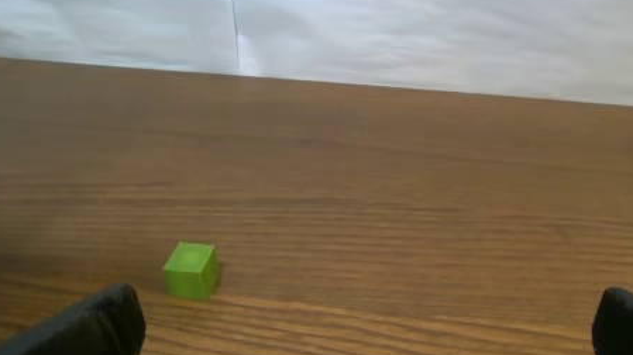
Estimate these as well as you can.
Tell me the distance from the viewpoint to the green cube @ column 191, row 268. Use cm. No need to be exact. It's about 30cm away.
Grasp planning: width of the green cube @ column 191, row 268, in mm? Around 35mm, I'd say.
